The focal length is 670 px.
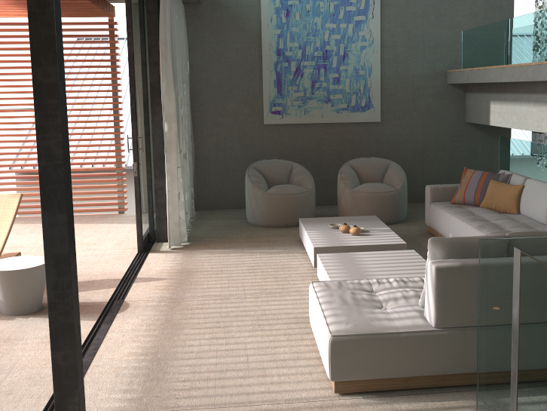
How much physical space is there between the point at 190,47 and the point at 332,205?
3.07 metres

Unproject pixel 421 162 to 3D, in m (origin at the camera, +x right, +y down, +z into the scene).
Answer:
(2.22, -0.64, 9.88)

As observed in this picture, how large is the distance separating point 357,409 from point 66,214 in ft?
6.04

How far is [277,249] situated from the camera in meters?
7.31

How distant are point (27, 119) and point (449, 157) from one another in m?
11.8

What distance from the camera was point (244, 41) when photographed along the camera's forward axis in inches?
371

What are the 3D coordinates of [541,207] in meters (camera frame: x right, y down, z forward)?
(2.61, 0.02, 6.36)

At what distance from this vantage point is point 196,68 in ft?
31.0

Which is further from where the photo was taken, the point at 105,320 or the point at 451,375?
the point at 105,320

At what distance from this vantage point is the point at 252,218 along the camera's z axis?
28.1 ft

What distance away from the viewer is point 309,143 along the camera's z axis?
9733 millimetres

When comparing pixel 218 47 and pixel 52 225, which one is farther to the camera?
pixel 218 47

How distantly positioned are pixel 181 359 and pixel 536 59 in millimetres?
5174

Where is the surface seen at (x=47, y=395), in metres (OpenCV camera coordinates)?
(-1.31, 1.10, 4.02)

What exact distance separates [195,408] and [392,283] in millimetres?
1588

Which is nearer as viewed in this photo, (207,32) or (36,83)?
(36,83)

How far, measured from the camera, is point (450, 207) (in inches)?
286

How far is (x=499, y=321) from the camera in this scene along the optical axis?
10.9 ft

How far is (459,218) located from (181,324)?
3.17 meters

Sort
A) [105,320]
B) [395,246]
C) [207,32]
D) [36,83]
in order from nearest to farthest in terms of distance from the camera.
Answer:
[36,83], [105,320], [395,246], [207,32]

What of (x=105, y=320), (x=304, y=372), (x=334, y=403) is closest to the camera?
(x=334, y=403)

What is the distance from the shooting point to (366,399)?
3.77 metres

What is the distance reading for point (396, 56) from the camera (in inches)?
377
